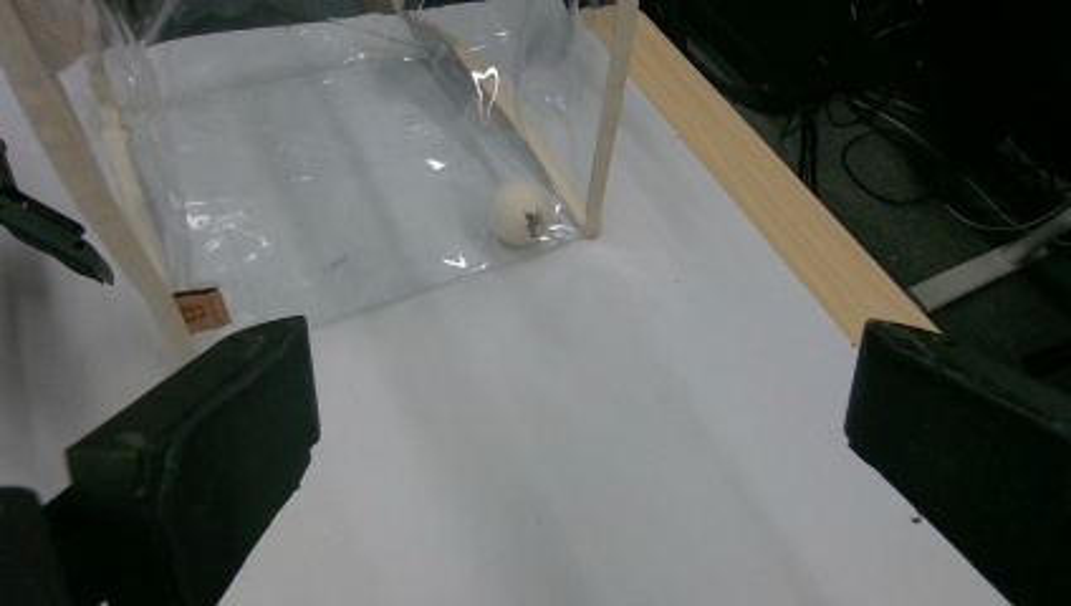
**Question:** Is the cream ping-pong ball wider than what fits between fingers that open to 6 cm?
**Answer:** Nope

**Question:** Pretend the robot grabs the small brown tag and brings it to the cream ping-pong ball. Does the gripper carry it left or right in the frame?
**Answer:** right

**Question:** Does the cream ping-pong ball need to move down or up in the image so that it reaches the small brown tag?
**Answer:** down

